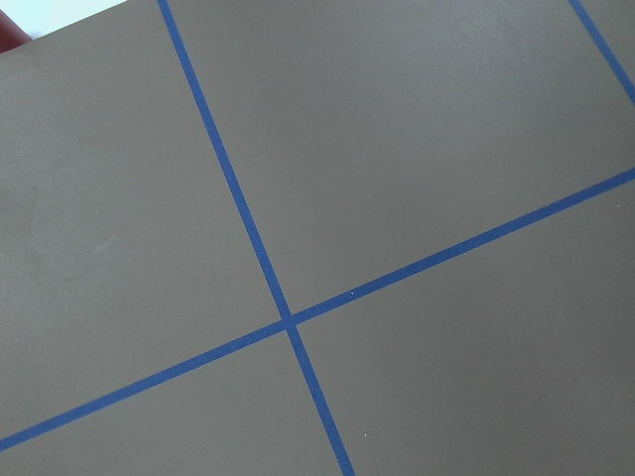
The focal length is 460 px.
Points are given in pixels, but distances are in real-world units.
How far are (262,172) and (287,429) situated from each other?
24.5 cm

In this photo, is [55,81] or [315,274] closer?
[315,274]

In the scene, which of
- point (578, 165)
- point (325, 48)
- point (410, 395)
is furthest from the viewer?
point (325, 48)

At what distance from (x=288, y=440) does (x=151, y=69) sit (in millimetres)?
400

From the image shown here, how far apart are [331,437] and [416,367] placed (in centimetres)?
9.8

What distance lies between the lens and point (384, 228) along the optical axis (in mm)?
444

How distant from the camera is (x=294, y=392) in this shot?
42.1 centimetres

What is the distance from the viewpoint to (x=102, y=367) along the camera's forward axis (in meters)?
0.436

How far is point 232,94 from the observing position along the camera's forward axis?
0.480m

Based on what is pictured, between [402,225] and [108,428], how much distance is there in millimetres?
333

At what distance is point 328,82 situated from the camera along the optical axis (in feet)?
1.562

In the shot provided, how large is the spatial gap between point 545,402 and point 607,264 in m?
0.139

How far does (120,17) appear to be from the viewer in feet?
1.663

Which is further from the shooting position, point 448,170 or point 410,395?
point 448,170

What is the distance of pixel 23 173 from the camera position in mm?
478

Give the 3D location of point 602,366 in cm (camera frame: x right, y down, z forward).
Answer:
(25.3, 11.2, 40.9)

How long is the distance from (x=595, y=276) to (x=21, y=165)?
0.579 metres

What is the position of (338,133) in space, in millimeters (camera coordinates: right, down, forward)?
(21, -108, 465)

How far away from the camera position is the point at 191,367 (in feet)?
1.412

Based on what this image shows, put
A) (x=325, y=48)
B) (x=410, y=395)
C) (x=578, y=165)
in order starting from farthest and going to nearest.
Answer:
(x=325, y=48)
(x=578, y=165)
(x=410, y=395)

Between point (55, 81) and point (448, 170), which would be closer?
point (448, 170)

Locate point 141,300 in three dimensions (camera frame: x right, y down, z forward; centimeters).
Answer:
(-17.0, 5.8, 44.5)

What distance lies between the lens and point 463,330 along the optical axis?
0.422 meters
